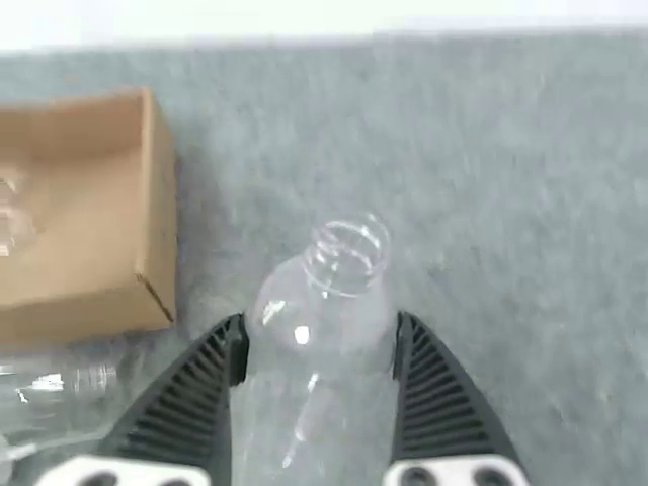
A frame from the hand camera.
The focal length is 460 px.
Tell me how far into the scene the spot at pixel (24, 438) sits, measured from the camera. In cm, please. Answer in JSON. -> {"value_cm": 24}
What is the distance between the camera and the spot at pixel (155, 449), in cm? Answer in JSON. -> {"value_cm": 8}
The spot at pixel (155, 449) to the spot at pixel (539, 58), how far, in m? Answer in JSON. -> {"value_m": 0.44}
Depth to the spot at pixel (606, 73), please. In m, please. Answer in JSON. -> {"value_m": 0.40}
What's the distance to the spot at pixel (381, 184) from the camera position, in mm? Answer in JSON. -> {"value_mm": 331}
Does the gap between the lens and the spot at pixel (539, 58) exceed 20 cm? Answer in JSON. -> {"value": true}
